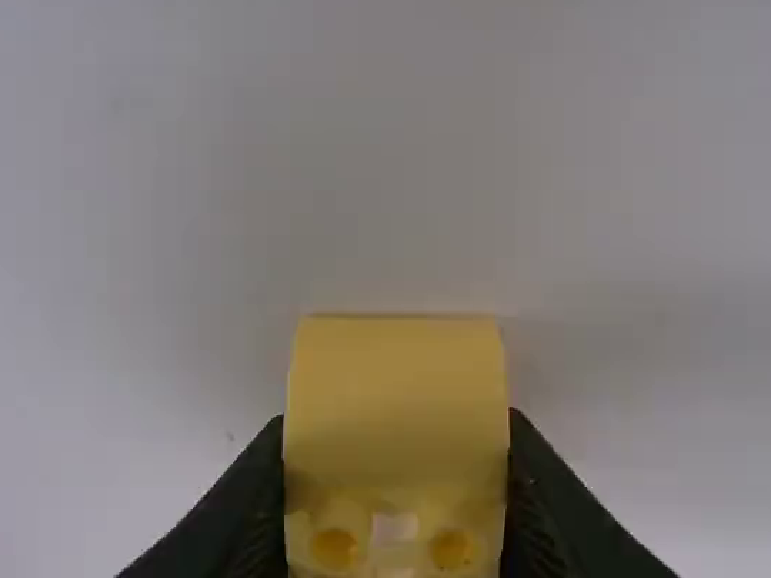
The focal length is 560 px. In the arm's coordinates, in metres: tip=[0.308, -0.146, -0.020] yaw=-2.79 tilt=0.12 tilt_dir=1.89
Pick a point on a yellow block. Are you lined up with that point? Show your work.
Yellow block: pixel (396, 387)
Where the gripper would land: (396, 443)
Gap right in the picture ≈ 0.001 m
Gap up in the picture ≈ 0.019 m
Picture right, in the arm's axes = (cos(yaw), sin(yaw)) = (cos(-2.79), sin(-2.79)) = (-0.939, -0.344)
Picture up, in the arm's axes = (-sin(yaw), cos(yaw)) = (0.344, -0.939)
Move = gap right × picture right + gap up × picture up = 0.001 × (-0.939, -0.344) + 0.019 × (0.344, -0.939) = (0.006, -0.018) m
Goal = tip + move = (0.308, -0.146) + (0.006, -0.018) = (0.314, -0.164) m
Length of the move = √(0.006² + (-0.018)²) = 0.019 m
Lined up (within 0.02 m)? 0.019 < 0.02, so yes
